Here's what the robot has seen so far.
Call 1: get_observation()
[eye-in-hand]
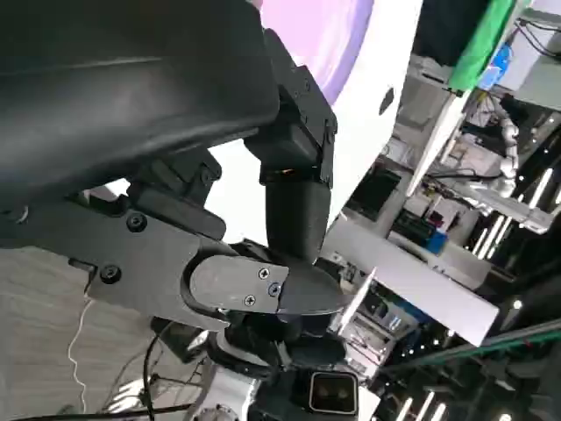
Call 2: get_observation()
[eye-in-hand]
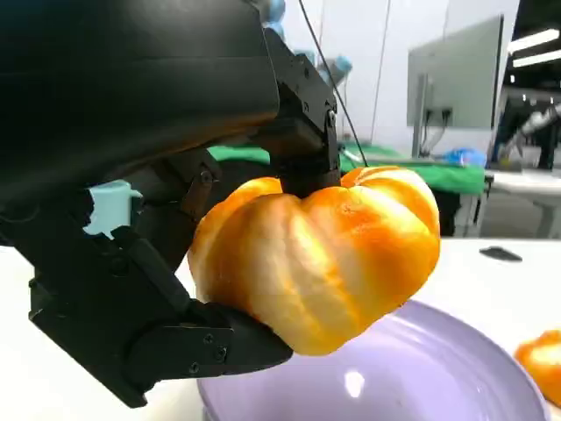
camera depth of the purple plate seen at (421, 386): 0.23 meters
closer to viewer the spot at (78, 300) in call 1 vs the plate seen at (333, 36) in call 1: the plate seen at (333, 36) in call 1
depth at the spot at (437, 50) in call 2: 1.41 meters
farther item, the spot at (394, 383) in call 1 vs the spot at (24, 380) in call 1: the spot at (394, 383) in call 1
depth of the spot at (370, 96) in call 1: 0.59 meters
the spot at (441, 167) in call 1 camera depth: 2.59 meters
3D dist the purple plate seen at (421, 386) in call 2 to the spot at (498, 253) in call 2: 0.41 meters
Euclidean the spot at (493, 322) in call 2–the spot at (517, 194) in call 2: 0.83 meters
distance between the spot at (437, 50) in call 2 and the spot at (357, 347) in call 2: 1.50 meters
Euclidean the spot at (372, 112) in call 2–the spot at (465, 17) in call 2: 0.77 meters
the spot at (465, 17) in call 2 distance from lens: 2.06 meters
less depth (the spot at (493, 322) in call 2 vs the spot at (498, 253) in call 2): the spot at (493, 322) in call 2
